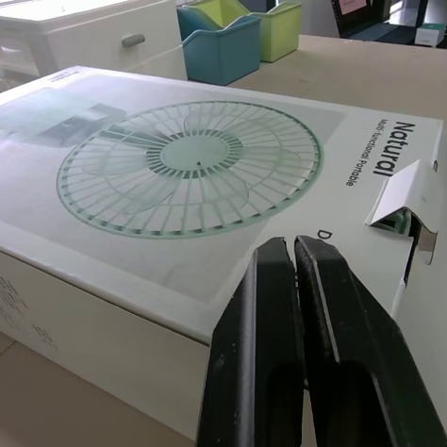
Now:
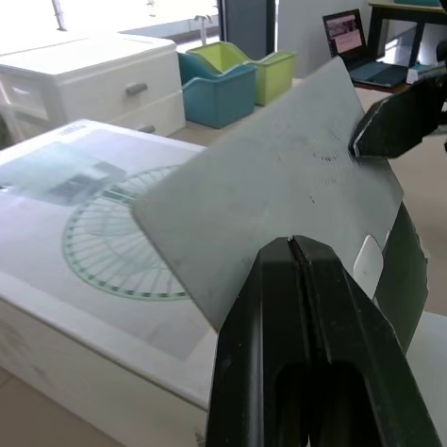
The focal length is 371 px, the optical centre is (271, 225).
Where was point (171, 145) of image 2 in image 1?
[175, 85]
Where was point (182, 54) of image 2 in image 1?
[181, 9]
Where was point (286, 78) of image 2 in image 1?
[292, 33]
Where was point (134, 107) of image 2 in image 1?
[131, 62]
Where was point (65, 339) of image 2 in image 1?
[62, 285]
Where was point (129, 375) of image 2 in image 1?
[141, 323]
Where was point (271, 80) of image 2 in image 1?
[276, 34]
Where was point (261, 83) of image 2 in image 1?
[266, 37]
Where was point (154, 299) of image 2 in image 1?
[166, 237]
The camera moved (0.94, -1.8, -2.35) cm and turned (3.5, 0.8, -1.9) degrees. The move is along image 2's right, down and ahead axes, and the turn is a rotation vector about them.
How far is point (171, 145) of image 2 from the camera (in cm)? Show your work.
In image 1: (175, 85)
Lens distortion: small
Corrected for the turn = (175, 85) rotated by (-3.5, -0.8, 1.9) degrees = (176, 107)
Parallax in y = 107 - 145 = -38 px
Pixels from centre = 107 - 225 = -118 px
Depth = (focal length * move down - pixels from centre * move ahead) / parallax = (371 * (-1.8) - (-118) * (-2.35)) / (-38) = (-667.8 - 277.3) / (-38) = -945.1 / (-38) = 24.9 cm
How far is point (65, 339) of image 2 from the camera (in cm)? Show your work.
In image 1: (62, 285)
Lens distortion: small
Corrected for the turn = (62, 285) rotated by (-3.5, -0.8, 1.9) degrees = (50, 302)
Parallax in y = 302 - 339 = -37 px
Pixels from centre = 302 - 225 = 77 px
Depth = (focal length * move down - pixels from centre * move ahead) / parallax = (371 * (-1.8) - 77 * (-2.35)) / (-37) = (-667.8 - (-180.95)) / (-37) = -486.85 / (-37) = 13.2 cm
